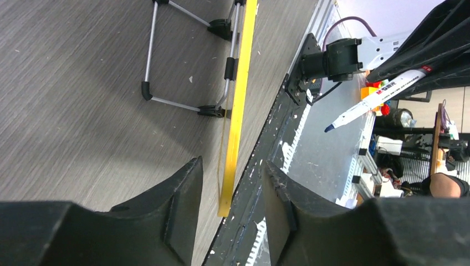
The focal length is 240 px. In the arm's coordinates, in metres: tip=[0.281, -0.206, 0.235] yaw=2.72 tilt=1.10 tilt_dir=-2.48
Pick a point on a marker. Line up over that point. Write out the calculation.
Marker: at (408, 77)
Where the gripper would land: (118, 152)
Gap right in the picture ≈ 0.105 m
Gap up in the picture ≈ 0.059 m
Picture right, in the arm's axes = (cos(yaw), sin(yaw)) = (cos(2.72), sin(2.72)) = (-0.912, 0.409)
Picture up, in the arm's axes = (-sin(yaw), cos(yaw)) = (-0.409, -0.912)
Move = gap right × picture right + gap up × picture up = 0.105 × (-0.912, 0.409) + 0.059 × (-0.409, -0.912) = (-0.120, -0.011) m
Goal = tip + move = (0.281, -0.206) + (-0.120, -0.011) = (0.161, -0.217) m
Length of the move = √((-0.120)² + (-0.011)²) = 0.121 m
Lined up already (within 0.02 m)? 0.121 ≥ 0.02, so no
